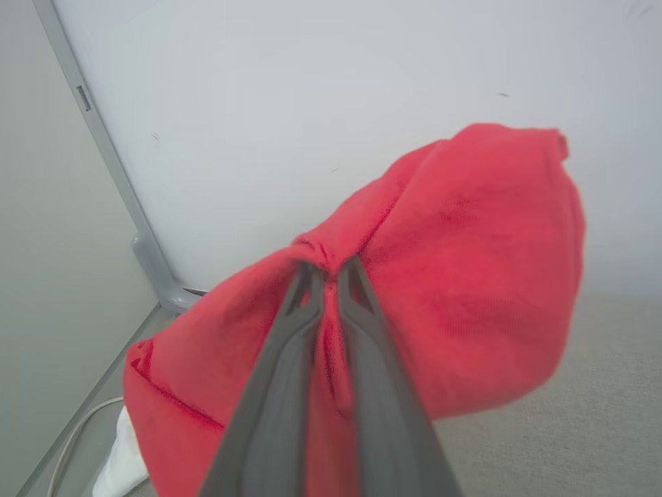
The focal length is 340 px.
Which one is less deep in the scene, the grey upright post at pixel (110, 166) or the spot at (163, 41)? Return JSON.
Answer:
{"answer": "spot at (163, 41)"}
